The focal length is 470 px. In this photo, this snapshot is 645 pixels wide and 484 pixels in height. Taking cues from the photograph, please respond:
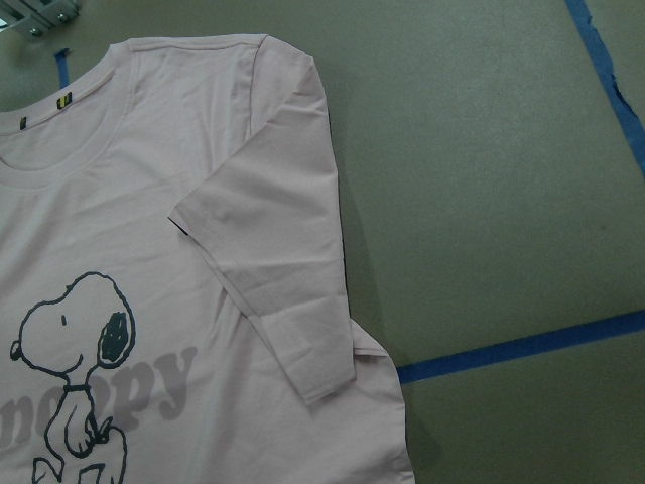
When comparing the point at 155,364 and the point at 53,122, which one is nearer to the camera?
the point at 155,364

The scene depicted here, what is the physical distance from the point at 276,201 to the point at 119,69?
203 mm

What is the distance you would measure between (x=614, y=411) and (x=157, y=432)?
0.277 m

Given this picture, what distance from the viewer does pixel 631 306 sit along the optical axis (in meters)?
0.246

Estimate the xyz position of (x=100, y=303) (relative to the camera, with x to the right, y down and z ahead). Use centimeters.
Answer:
(-17.1, 4.8, 35.7)

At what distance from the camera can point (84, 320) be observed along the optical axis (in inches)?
14.10

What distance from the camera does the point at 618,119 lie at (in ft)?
0.879

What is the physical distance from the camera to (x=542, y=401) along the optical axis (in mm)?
250

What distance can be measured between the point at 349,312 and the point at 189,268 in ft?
0.413

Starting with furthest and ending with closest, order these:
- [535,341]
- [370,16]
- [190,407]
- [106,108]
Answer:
[106,108] → [370,16] → [190,407] → [535,341]

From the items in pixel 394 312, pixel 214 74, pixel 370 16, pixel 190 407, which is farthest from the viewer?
pixel 214 74

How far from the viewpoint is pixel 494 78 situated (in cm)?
29.7

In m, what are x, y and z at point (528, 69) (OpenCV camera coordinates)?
(0.128, -0.107, 0.291)

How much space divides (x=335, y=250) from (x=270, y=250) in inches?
1.85

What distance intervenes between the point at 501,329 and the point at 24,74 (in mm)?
476

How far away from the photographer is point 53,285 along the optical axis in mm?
375

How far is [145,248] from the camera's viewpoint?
356 mm

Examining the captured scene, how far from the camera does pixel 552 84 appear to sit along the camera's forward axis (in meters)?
0.285

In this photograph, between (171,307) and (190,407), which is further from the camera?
(171,307)

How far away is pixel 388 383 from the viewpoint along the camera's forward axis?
0.275 meters

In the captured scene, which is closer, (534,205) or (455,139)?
(534,205)

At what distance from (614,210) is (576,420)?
116 millimetres

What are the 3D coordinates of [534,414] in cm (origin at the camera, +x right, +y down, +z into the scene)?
(11.3, 9.4, 25.0)
